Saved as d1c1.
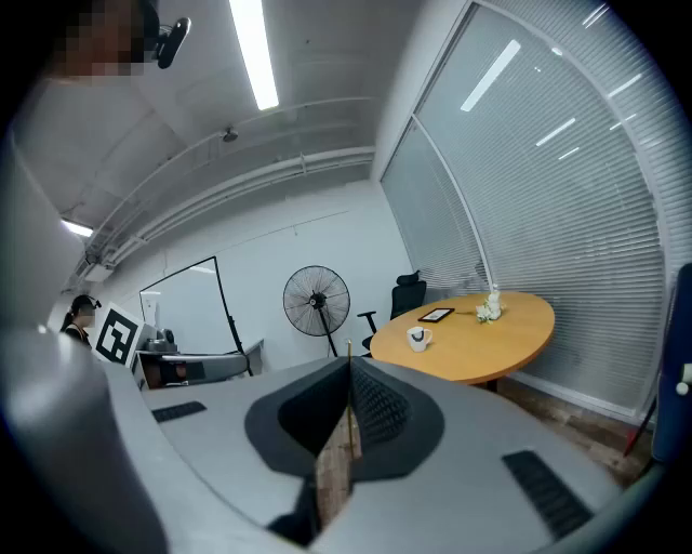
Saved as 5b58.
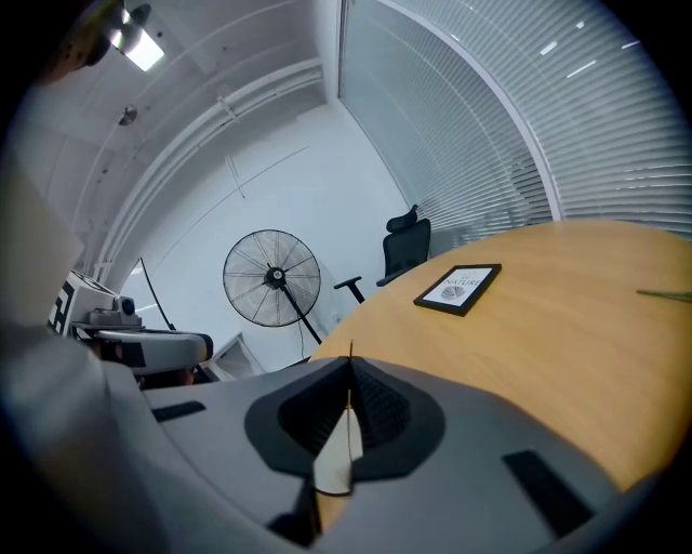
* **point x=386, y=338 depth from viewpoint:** 0.4 m
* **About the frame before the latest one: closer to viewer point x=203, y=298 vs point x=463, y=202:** point x=463, y=202
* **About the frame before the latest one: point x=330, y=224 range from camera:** 2.2 m
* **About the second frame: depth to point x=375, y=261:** 1.6 m
